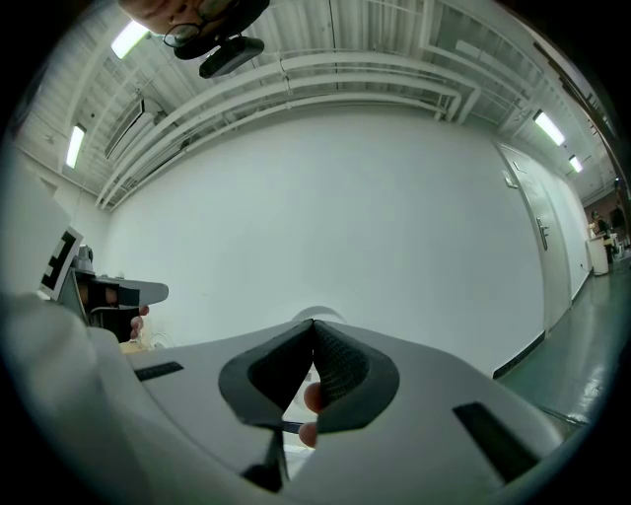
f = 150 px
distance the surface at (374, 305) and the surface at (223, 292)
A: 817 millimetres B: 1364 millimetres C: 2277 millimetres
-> A
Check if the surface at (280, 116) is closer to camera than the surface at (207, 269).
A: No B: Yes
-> A
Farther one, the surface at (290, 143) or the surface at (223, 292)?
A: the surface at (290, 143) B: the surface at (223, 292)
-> A
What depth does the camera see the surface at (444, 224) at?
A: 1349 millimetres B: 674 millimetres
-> B
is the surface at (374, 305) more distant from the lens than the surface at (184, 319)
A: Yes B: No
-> B
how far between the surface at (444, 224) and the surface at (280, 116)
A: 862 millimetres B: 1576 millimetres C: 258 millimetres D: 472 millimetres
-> B
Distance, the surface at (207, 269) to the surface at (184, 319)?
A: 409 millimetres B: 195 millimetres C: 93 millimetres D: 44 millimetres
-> A
